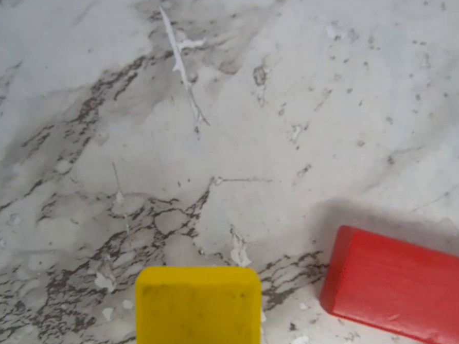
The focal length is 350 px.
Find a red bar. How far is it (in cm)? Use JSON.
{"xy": [453, 302], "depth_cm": 11.5}
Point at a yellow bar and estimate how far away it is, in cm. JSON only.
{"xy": [196, 304], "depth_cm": 8.1}
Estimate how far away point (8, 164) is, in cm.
14.3
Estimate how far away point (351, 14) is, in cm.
12.9
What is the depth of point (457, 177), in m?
0.127
